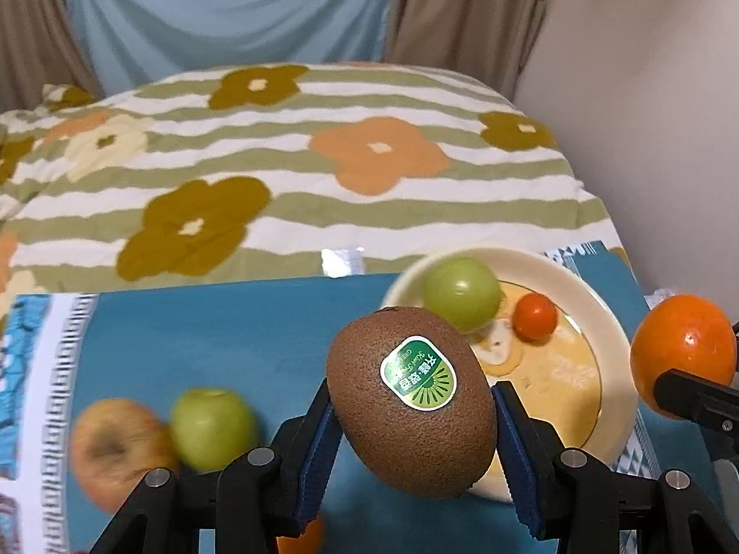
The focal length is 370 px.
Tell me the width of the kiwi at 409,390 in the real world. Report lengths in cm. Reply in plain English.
For the kiwi at 409,390, the width is 4 centimeters.
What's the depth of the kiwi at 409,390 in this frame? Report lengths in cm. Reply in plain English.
Along the camera's viewing axis, the kiwi at 409,390 is 9 centimeters out.
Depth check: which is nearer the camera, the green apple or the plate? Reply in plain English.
When the green apple and the plate are compared by distance to the camera, the closer is the green apple.
